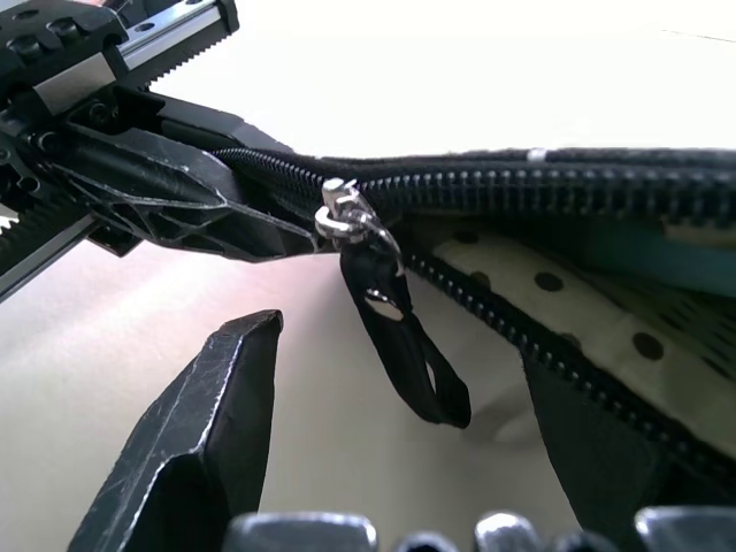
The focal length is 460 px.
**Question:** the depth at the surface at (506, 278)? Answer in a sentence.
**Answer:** From the lens, the surface at (506, 278) is about 6.4 centimeters away.

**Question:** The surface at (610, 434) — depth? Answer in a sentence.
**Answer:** From the lens, the surface at (610, 434) is about 6.9 centimeters away.

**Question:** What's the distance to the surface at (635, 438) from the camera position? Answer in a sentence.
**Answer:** From where the picture was taken, the surface at (635, 438) is about 6.5 centimeters away.

